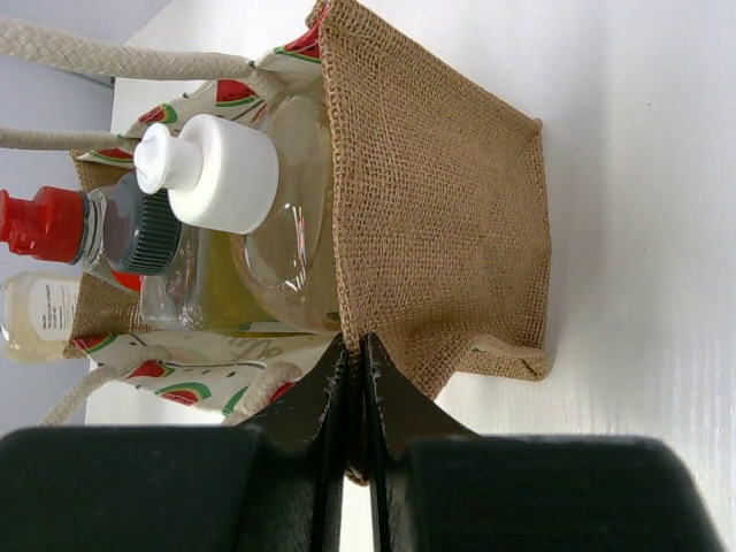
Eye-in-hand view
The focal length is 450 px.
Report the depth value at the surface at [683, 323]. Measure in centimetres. It's 19.2 centimetres away.
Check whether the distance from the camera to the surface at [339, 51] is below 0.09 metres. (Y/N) N.
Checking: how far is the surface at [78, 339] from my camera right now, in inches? I'd estimate 9.6 inches.
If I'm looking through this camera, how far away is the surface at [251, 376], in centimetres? Estimated at 18.5 centimetres.
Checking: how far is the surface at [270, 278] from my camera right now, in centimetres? I'd say 14.4 centimetres.
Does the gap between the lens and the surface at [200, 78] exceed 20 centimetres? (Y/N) N.
